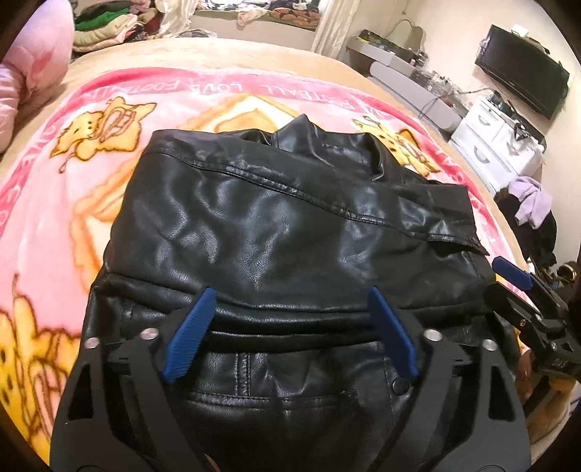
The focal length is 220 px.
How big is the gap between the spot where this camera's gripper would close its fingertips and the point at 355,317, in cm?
5.0

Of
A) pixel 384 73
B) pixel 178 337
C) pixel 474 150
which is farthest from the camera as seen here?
pixel 384 73

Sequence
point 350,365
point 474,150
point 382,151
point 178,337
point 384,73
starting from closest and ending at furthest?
point 178,337 → point 350,365 → point 382,151 → point 474,150 → point 384,73

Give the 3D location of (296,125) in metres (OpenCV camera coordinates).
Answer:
(0.009, -0.145, 0.281)

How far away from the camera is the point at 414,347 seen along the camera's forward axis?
0.063m

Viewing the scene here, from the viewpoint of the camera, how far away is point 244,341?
12.5 cm

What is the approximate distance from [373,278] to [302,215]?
76mm

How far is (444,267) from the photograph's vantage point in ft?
0.633

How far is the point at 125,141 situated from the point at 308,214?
26.9 centimetres

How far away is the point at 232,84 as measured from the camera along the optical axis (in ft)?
1.353

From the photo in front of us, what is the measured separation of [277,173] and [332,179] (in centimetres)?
5.7

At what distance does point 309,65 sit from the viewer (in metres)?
0.807

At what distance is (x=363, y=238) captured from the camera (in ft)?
0.625

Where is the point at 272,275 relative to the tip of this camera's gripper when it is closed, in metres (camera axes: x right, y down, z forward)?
(-0.011, -0.007, 0.009)

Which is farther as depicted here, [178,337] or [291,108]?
[291,108]

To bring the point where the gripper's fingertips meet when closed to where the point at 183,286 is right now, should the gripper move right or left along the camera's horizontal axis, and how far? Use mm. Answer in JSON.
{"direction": "left", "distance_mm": 62}

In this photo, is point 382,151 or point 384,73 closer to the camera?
point 382,151

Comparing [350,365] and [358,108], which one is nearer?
[350,365]

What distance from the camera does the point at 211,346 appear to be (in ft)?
0.401

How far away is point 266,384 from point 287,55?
4.032ft

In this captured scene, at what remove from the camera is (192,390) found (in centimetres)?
10.0

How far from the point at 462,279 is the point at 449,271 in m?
0.020

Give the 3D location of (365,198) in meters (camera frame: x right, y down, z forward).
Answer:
(0.076, -0.033, 0.216)

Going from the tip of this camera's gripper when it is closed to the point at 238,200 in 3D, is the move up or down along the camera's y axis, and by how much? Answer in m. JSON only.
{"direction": "up", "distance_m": 0.058}

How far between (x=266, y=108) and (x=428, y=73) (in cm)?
214.9

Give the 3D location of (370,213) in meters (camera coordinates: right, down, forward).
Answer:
(0.078, -0.017, 0.208)

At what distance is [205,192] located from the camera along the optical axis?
15.9 centimetres
